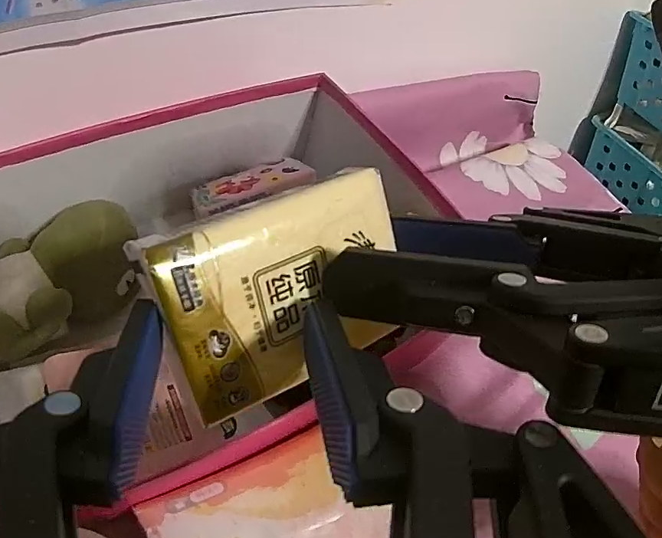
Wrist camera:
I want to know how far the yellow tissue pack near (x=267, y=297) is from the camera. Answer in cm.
12
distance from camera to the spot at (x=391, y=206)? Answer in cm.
28
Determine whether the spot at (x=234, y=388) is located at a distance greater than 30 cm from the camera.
no
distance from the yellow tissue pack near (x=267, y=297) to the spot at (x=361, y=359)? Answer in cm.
3
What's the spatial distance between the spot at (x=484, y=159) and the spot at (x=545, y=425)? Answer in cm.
42
